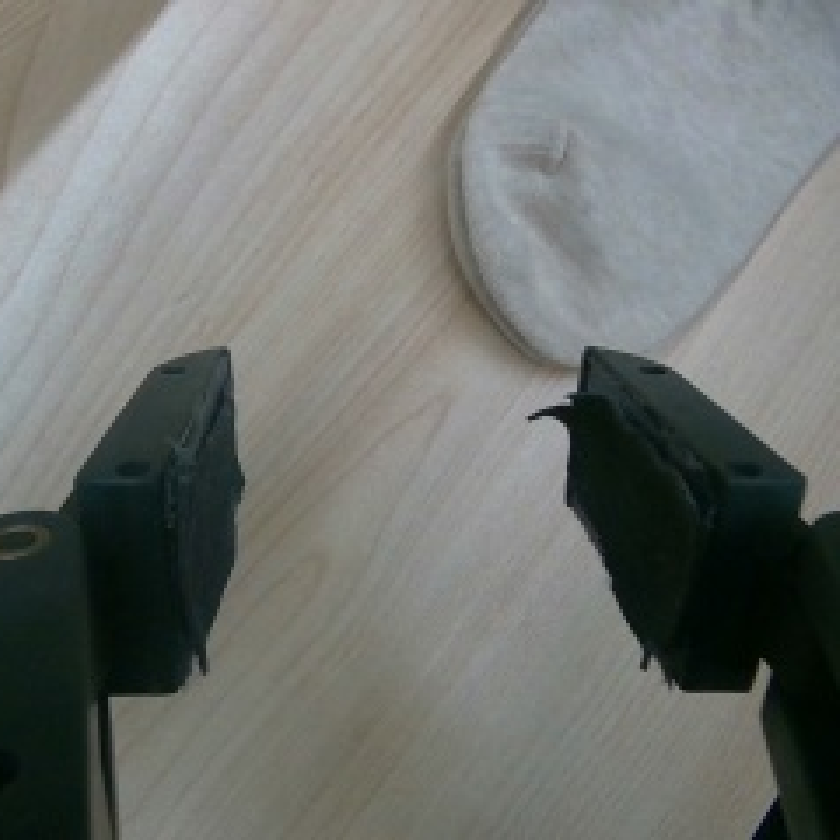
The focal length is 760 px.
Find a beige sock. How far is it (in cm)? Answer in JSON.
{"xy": [659, 113], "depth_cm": 19.9}
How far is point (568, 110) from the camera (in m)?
0.195
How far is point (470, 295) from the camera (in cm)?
18.9
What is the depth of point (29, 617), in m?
0.064
